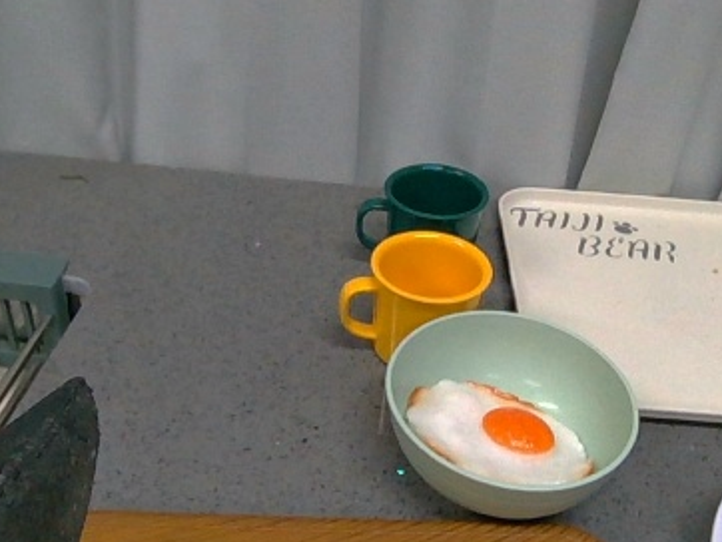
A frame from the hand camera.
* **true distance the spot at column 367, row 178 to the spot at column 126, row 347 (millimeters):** 298
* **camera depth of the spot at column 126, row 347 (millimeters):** 524
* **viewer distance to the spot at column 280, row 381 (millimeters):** 505
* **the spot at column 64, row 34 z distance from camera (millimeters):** 672
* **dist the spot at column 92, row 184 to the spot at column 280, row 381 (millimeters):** 314
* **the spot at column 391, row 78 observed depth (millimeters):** 678
